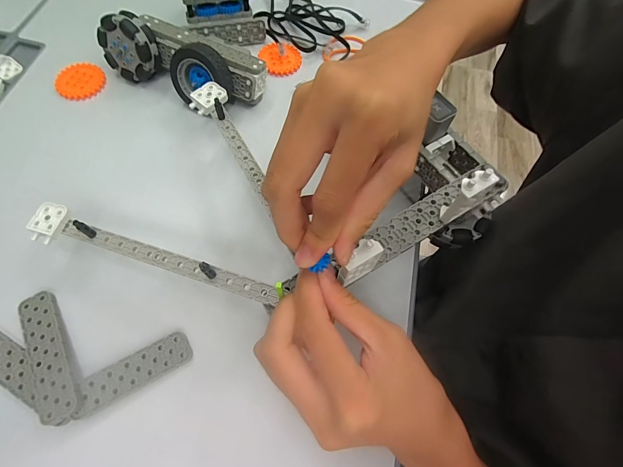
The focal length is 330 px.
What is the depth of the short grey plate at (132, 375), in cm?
24.2
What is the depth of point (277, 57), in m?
0.384
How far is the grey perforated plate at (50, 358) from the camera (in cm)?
24.3
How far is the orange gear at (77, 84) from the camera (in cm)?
36.0
